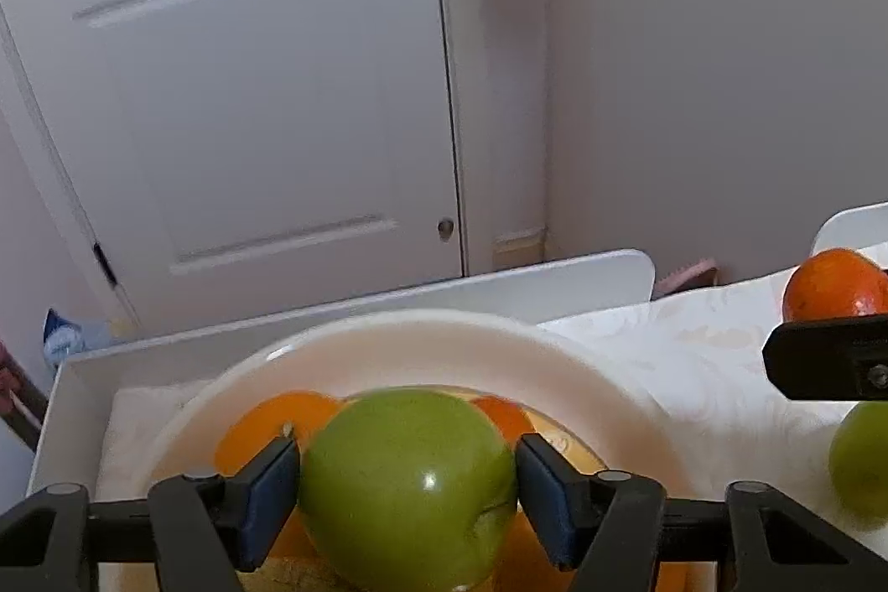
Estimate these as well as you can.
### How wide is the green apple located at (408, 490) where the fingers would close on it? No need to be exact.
It's about 5 cm across.

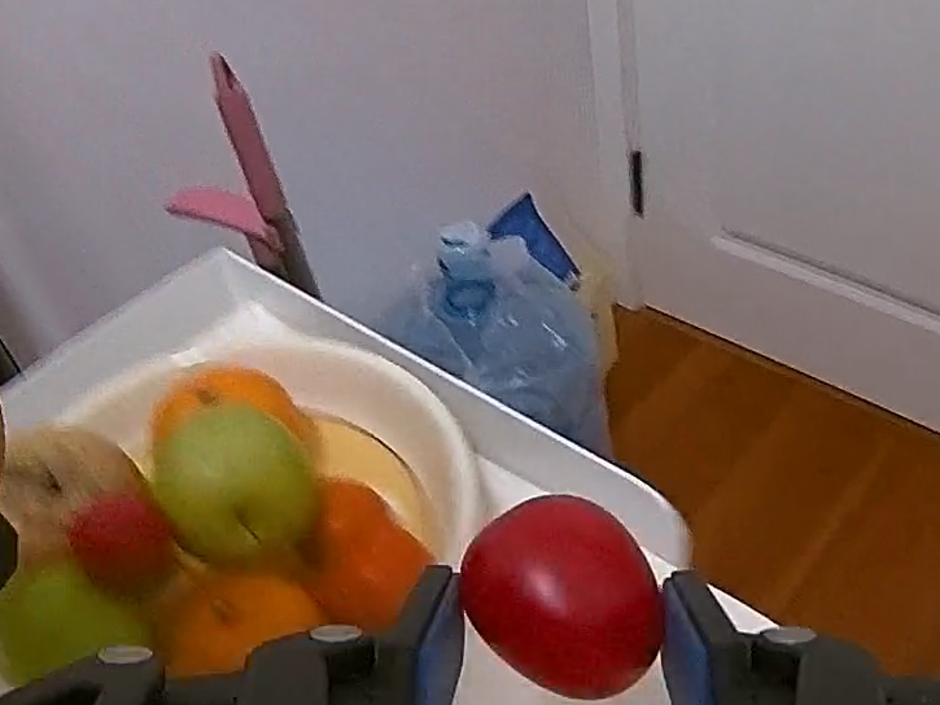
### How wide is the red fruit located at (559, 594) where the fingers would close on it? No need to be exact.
It's about 3 cm across.

